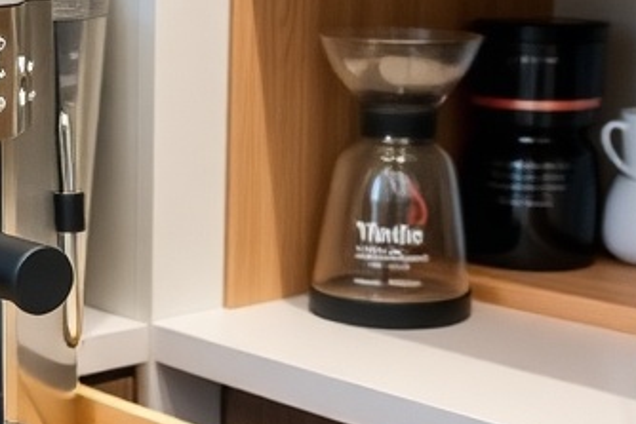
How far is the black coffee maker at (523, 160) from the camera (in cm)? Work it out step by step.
Edges: (536, 18), (528, 272)
True span ≈ 23.1 cm
Apparent span = √((536 − 528)² + (272 − 18)²) = 254 px
Focal length ≈ 1810 px
Depth = focal length × true span / apparent span = 1810 × 23.1 / 254 = 164.6 cm
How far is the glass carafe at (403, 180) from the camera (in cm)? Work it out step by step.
Edges: (399, 30), (388, 330)
True span ≈ 25.9 cm
Apparent span = √((399 − 388)² + (330 − 30)²) = 300 px
Depth = focal length × true span / apparent span = 1810 × 25.9 / 300 = 156.3 cm
